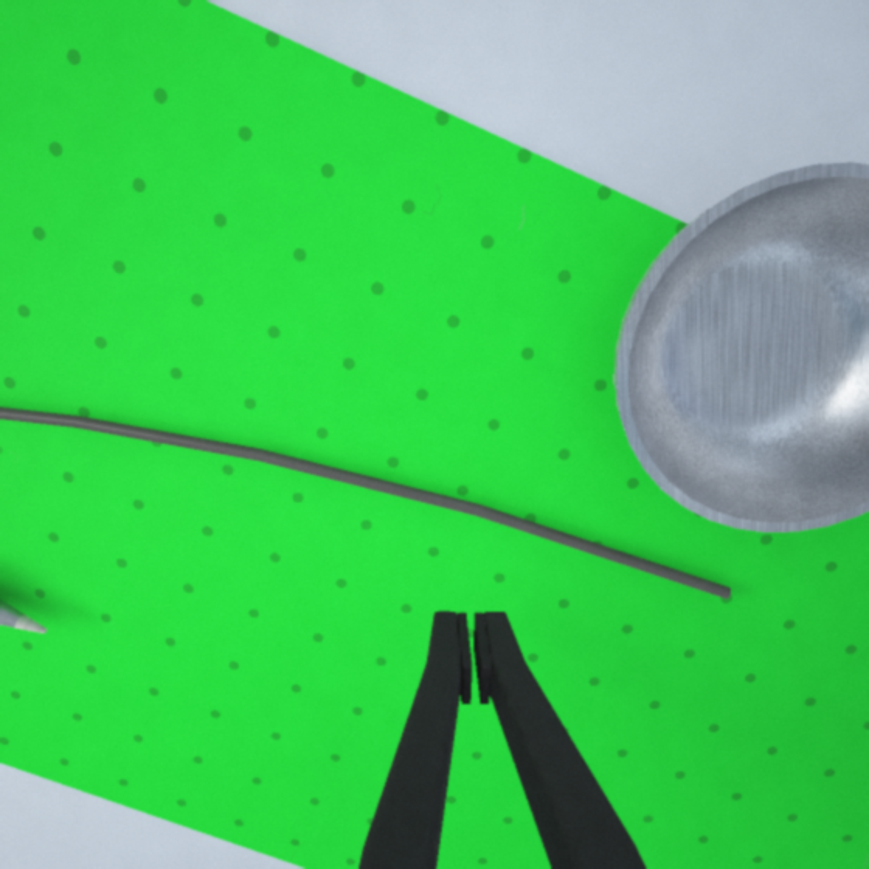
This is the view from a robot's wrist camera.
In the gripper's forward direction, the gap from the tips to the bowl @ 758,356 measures 4.9 centimeters.
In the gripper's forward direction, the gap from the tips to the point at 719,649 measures 5.1 centimeters.
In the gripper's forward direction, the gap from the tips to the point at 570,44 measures 5.8 centimeters.
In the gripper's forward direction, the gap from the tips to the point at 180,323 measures 6.4 centimeters.
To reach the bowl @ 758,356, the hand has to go right.
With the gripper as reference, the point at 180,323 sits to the left.
